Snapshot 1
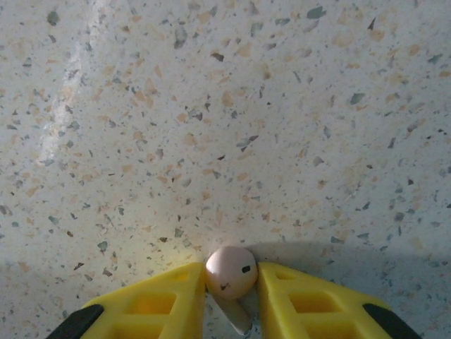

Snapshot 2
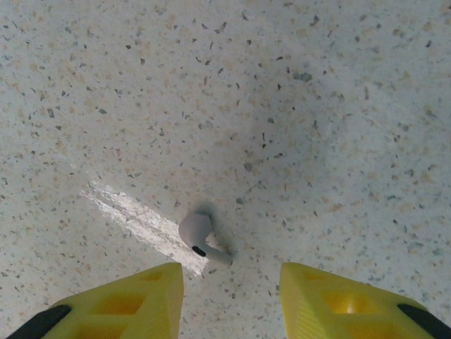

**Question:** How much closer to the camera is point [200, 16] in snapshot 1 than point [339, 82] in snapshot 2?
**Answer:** 3.3 centimetres

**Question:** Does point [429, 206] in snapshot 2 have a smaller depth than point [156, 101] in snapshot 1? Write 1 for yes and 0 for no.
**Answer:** 0

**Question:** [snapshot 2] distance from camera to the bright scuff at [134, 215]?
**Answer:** 14.4 centimetres

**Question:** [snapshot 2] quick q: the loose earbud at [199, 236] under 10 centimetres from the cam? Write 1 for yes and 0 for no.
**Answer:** 0

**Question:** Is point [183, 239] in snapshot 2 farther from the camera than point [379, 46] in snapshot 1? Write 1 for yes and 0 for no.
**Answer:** 1

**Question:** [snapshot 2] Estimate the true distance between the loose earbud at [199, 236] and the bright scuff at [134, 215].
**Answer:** 3.8 centimetres

